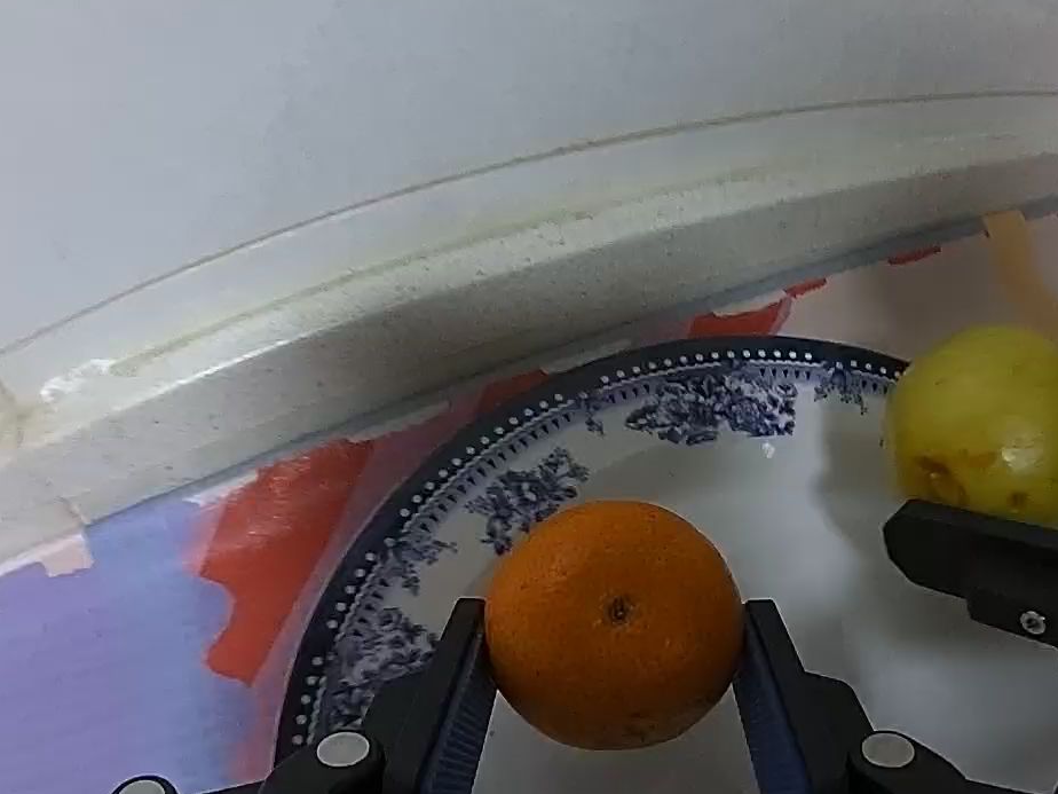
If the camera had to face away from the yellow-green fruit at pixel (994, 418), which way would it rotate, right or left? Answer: Left
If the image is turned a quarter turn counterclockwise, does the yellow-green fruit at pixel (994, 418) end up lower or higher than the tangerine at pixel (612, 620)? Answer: Higher
